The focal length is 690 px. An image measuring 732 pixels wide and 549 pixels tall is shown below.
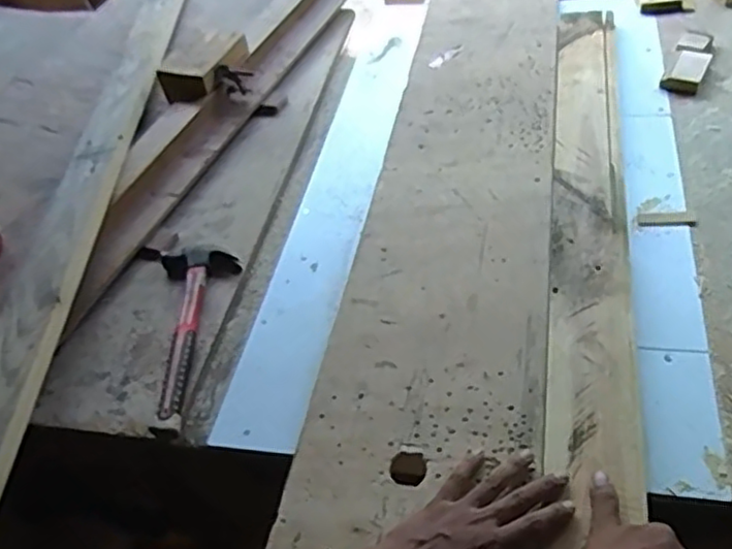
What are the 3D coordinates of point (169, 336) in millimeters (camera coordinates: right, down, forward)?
(-231, 74, 816)

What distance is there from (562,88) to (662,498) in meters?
0.645

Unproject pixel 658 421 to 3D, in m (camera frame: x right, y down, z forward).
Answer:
(0.277, 0.139, 0.644)

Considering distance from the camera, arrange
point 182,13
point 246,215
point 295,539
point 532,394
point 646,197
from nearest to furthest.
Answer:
point 295,539 < point 532,394 < point 646,197 < point 246,215 < point 182,13

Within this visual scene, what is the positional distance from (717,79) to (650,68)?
9.6 cm

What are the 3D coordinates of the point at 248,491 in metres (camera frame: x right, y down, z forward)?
(-0.152, 0.282, 0.890)

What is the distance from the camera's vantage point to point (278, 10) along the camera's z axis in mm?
1286

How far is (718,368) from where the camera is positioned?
0.686 metres

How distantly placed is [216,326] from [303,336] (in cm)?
11.7

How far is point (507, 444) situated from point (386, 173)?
0.444 meters

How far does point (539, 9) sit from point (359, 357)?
791 mm

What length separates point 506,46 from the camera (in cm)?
114.3

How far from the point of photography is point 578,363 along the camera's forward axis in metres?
0.684

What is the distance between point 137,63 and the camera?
116.7 centimetres

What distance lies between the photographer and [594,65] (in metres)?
1.066

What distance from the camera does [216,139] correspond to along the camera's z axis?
1.067m

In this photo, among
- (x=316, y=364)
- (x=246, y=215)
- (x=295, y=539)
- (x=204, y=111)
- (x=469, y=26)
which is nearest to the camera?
(x=295, y=539)

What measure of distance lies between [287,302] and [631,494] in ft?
1.431

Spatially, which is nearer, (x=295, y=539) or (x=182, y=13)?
(x=295, y=539)

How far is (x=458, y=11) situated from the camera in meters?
1.245

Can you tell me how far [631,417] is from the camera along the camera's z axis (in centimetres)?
63.7

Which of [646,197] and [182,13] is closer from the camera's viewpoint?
[646,197]
